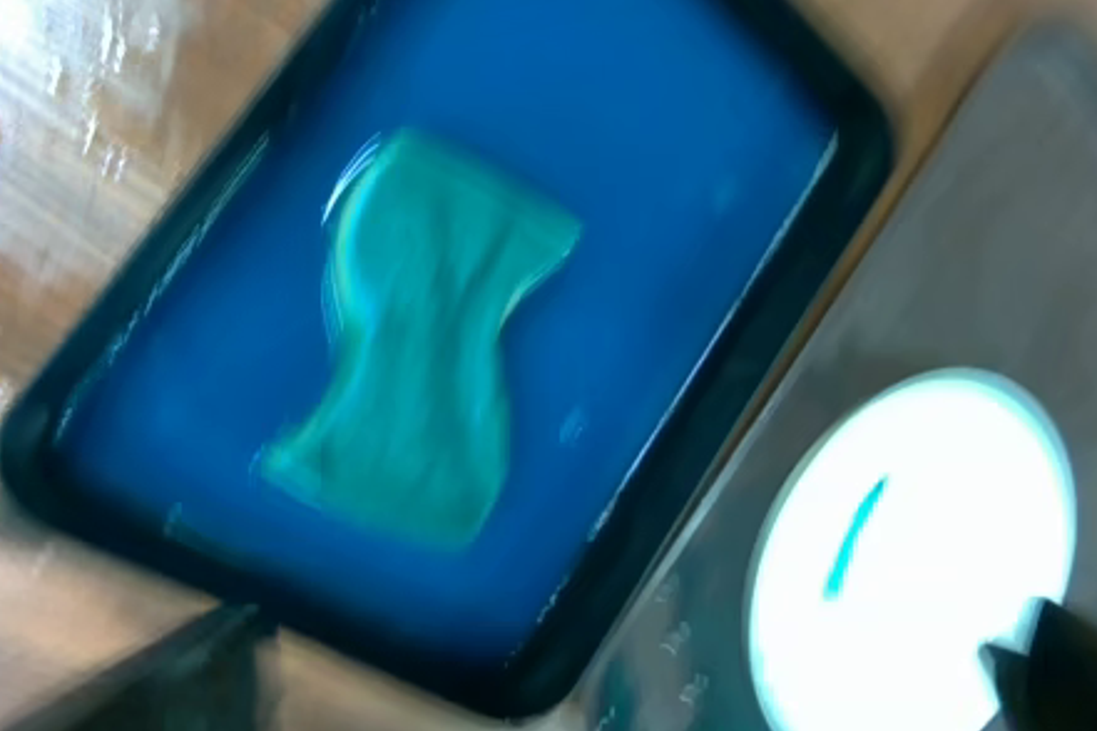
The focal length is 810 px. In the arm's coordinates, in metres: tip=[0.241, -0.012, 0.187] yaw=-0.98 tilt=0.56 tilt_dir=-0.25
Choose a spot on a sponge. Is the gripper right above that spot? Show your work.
Sponge: at (416, 331)
Where the gripper would land: (401, 410)
Error right in the image ≈ 0.005 m
Error up in the image ≈ 0.025 m
Image right, in the arm's axes = (cos(yaw), sin(yaw)) = (cos(-0.98), sin(-0.98)) = (0.557, -0.830)
Image up, in the arm's axes = (-sin(yaw), cos(yaw)) = (0.830, 0.557)
Move = error right × image right + error up × image up = 0.005 × (0.557, -0.830) + 0.025 × (0.830, 0.557) = (0.024, 0.010) m
Goal = tip + move = (0.241, -0.012) + (0.024, 0.010) = (0.265, -0.002) m
Length of the move = √(0.024² + 0.010²) = 0.026 m
Lined up (within 0.02 m)? 0.026 ≥ 0.02, so no
